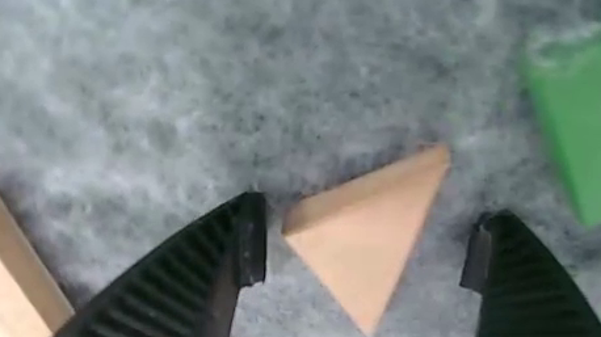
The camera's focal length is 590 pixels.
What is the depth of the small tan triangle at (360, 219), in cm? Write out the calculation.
Physical size ≈ 2.1 cm
Opposite edges: (311, 196), (413, 244)
Size in pixels = sqrt((413 - 311)^2 + (244 - 196)^2) = 113 px
Distance = focal length * physical size / size in pixels = 590 * 2.1 / 113 = 11.0 cm
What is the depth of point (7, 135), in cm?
11.0
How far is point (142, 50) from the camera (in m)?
0.10
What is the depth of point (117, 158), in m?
0.11
